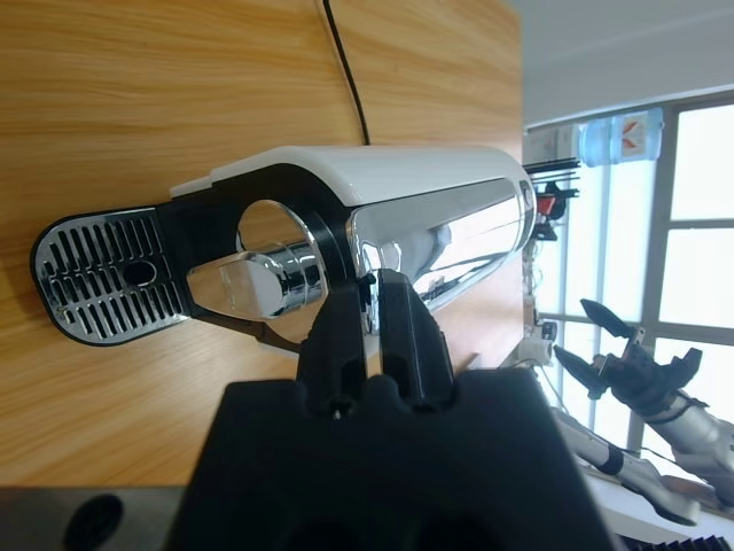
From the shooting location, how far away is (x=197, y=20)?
0.853ft

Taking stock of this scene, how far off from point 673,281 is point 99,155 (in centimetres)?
283.2

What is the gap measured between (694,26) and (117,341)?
2.259 meters

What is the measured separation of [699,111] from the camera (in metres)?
1.859

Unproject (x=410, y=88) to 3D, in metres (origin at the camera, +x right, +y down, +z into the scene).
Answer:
(0.049, -0.290, 0.473)

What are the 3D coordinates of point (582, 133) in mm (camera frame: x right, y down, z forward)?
(1282, -1012, 2090)

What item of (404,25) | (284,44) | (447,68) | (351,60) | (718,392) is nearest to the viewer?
(284,44)

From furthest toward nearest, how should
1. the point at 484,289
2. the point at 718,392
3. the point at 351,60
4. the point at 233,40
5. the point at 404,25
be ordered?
the point at 718,392, the point at 484,289, the point at 404,25, the point at 351,60, the point at 233,40

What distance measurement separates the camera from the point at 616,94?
63.27 inches

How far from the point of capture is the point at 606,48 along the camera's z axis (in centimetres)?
158.3

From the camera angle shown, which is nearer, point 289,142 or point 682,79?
point 289,142

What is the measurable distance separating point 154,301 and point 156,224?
0.053 metres

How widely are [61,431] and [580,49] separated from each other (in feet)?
7.499

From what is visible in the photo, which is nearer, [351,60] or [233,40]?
[233,40]

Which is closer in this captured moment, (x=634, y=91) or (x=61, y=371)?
(x=61, y=371)

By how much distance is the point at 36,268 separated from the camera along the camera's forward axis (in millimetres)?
188

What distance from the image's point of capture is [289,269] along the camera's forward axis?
0.434ft

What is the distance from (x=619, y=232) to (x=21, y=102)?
2.767m

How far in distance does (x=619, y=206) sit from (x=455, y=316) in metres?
2.207

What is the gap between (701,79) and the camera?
1406mm

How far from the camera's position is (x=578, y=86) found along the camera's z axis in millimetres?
1690

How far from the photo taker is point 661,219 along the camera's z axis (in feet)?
6.874

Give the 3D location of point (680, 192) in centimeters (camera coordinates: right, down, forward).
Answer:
(183.6, -63.2, 200.5)
